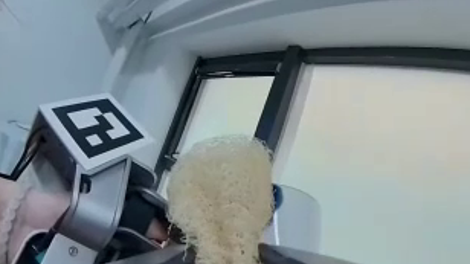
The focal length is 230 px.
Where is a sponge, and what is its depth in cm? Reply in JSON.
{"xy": [218, 217], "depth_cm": 10.5}
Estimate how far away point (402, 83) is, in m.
0.826
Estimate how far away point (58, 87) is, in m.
1.830
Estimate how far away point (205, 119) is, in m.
1.657
